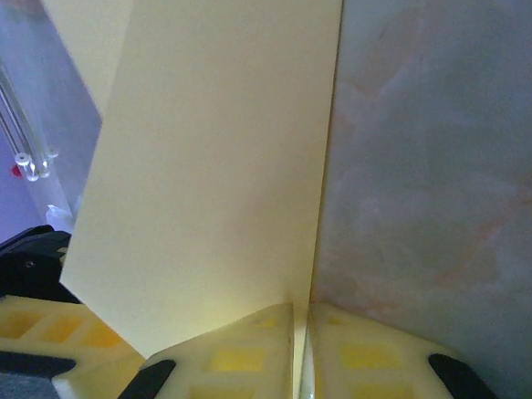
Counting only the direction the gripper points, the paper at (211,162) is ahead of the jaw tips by 0.7 cm.
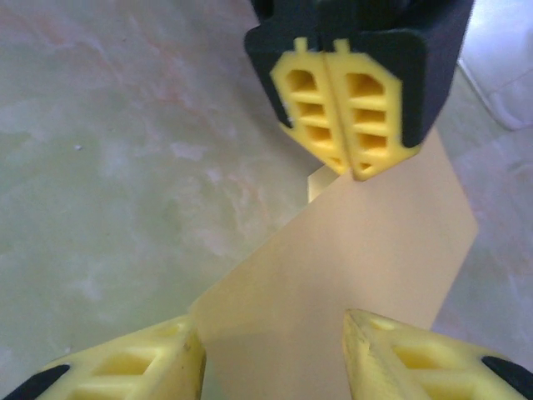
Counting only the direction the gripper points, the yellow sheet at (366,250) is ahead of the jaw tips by 4.9 cm.
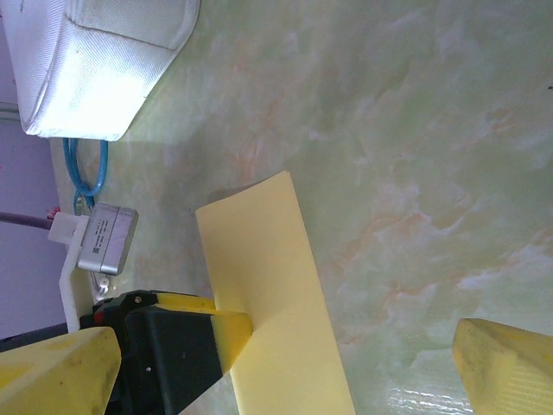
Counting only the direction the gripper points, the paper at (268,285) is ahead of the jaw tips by 12.1 cm.
